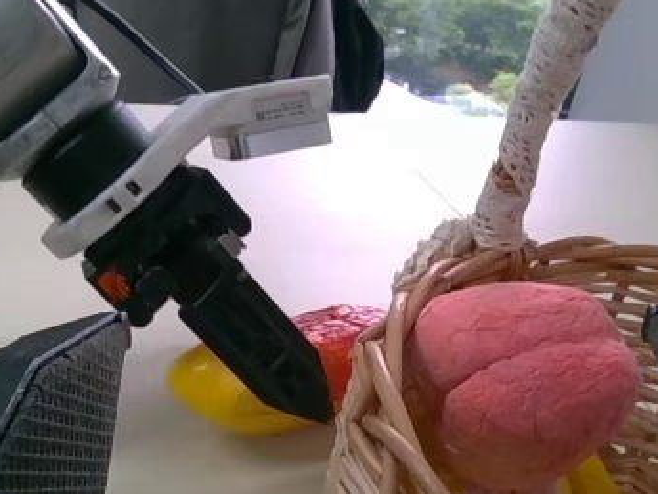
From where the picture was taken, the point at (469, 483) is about 9in away.
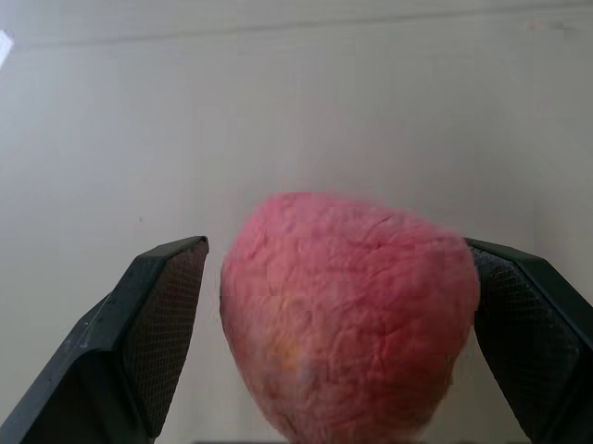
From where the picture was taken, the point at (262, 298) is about 3in away.
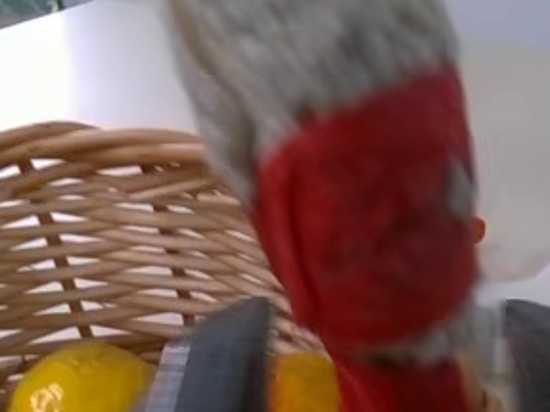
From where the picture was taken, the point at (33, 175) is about 9in away.
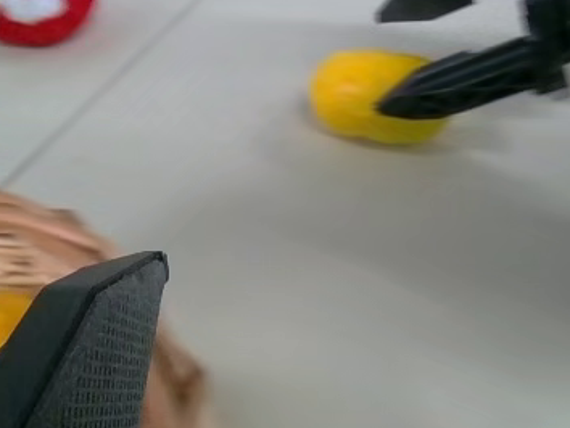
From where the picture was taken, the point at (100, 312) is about 3in away.
